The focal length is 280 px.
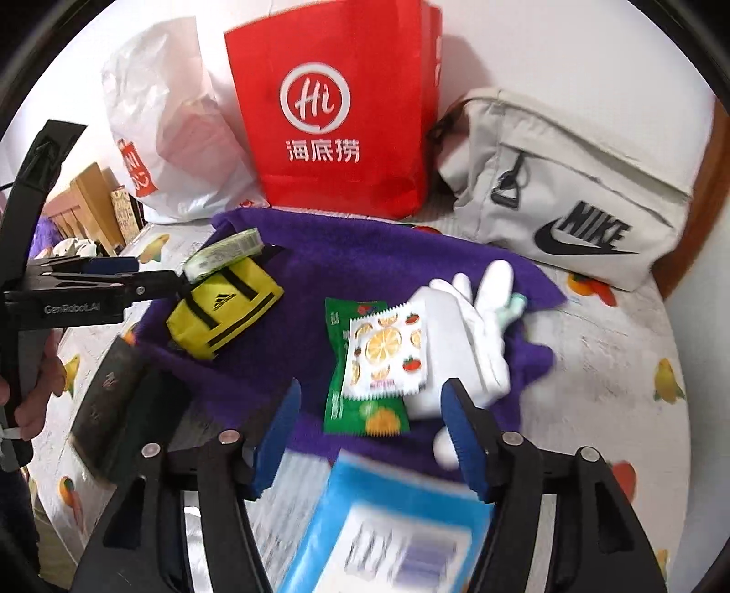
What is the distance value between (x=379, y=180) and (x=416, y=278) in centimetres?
12.4

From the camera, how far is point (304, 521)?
15.3 centimetres

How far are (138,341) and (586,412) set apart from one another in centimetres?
42.1

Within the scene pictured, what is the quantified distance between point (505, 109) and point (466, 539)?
0.340 meters

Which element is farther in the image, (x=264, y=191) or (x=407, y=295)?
(x=264, y=191)

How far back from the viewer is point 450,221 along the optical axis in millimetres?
343

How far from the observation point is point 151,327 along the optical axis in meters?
0.216

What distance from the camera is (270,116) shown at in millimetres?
261

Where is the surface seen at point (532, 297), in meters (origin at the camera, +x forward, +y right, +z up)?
(0.236, 0.154, 0.012)

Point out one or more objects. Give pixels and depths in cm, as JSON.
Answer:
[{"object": "white glove", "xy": [475, 319], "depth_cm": 18.7}, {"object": "green snack packet", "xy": [361, 411], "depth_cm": 17.4}, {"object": "white fruit-printed sachet", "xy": [388, 356], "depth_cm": 18.4}]

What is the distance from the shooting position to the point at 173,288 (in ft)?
0.531

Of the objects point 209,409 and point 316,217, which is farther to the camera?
point 316,217

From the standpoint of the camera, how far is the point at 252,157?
0.351m

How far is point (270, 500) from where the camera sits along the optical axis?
16.1 centimetres

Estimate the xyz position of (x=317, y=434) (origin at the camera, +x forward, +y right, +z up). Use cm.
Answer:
(15.9, -3.3, -7.6)

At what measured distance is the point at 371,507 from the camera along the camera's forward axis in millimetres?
113

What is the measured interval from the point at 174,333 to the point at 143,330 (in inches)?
2.01
